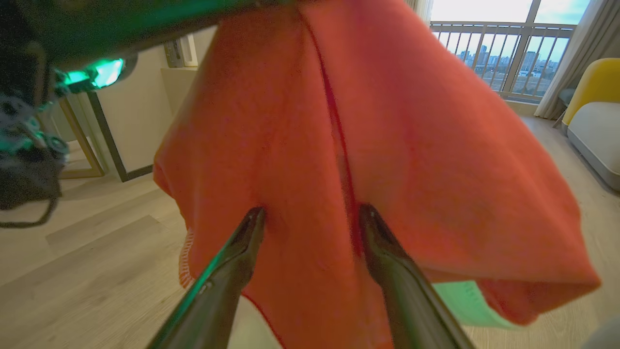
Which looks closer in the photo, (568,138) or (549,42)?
(568,138)

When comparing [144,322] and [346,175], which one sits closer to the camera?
[346,175]

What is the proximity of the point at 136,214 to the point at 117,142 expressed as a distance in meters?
0.470

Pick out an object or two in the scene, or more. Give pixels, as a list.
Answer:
- hanging clothing [411,145]

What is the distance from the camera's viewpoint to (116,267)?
2.476 feet

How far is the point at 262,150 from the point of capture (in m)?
0.119

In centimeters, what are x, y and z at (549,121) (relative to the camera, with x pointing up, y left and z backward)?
(58.4, -265.1, -258.1)

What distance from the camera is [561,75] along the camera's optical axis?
8.440 ft

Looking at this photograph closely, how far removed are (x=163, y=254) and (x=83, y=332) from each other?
27.3 cm

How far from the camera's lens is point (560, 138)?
204.7cm

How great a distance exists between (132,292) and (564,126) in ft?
10.961

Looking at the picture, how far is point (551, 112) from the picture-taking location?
8.820 feet

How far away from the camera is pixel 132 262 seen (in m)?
0.772

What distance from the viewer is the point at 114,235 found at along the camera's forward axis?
2.899ft

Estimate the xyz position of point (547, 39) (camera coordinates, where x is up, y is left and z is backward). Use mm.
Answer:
(1594, -2799, -2707)

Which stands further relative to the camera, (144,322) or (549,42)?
(549,42)

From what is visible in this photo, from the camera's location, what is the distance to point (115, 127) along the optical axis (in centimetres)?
118.1

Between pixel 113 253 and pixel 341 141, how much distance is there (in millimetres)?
1012
